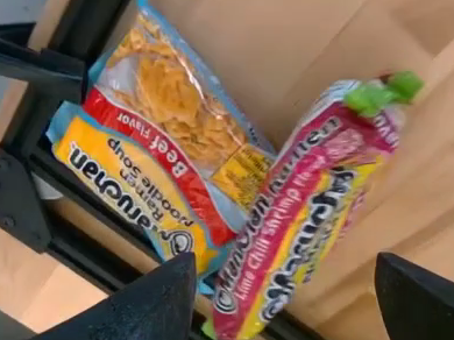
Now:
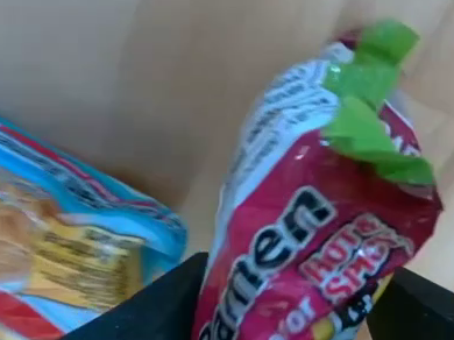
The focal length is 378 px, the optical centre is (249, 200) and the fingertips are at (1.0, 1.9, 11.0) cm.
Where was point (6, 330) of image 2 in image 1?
[183, 199]
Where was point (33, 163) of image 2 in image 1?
[238, 111]
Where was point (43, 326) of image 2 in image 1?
[206, 203]
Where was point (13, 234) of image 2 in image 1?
[228, 143]
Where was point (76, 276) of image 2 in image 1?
[246, 179]
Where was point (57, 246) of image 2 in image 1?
[249, 158]
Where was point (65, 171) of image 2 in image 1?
[249, 122]
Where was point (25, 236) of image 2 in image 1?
[233, 147]
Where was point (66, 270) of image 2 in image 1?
[245, 174]
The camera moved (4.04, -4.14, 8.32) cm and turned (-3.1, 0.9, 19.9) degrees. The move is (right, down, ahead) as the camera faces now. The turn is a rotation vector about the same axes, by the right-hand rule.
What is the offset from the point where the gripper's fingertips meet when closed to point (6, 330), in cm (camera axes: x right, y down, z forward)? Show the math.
Match in image 1: (183, 199)
Lens distortion: small
Without the rotation = (183, 199) rotated by (3.1, -0.9, -19.9) degrees = (177, 203)
Shift in x = 177 - 6 = 171 px
Pixels from centre = 177 - 249 = -72 px
Depth = (focal length * move right - pixels from centre * move ahead) / shift = (378 * 4.04 - (-72) * 8.32) / 171 = (1527.12 - (-599.04)) / 171 = 2126.16 / 171 = 12.4 cm
Right of the camera = (x - centre x) * depth / focal length = (6 - 249) * 12.4 / 378 = -8.0 cm
Down from the camera = (y - centre y) * depth / focal length = (330 - 200) * 12.4 / 378 = 4.3 cm
From the fingertips = (right, down, depth) - fingertips = (-8.0, 4.3, 12.4) - (1.0, 1.9, 11.0) = (-9.0, 2.4, 1.4) cm
Between the fingers? no
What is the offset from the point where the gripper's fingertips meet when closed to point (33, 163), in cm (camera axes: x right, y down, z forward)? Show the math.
Match in image 1: (238, 111)
Lens distortion: small
Without the rotation = (238, 111) rotated by (3.1, -0.9, -19.9) degrees = (198, 100)
Shift in x = 198 - 33 = 165 px
Pixels from centre = 198 - 249 = -51 px
Depth = (focal length * move right - pixels from centre * move ahead) / shift = (378 * 4.04 - (-51) * 8.32) / 165 = (1527.12 - (-424.32)) / 165 = 1951.44 / 165 = 11.8 cm
Right of the camera = (x - centre x) * depth / focal length = (33 - 249) * 11.8 / 378 = -6.7 cm
Down from the camera = (y - centre y) * depth / focal length = (163 - 200) * 11.8 / 378 = -1.2 cm
From the fingertips = (right, down, depth) - fingertips = (-6.7, -1.2, 11.8) - (1.0, 1.9, 11.0) = (-7.7, -3.1, 0.8) cm
Between the fingers? no
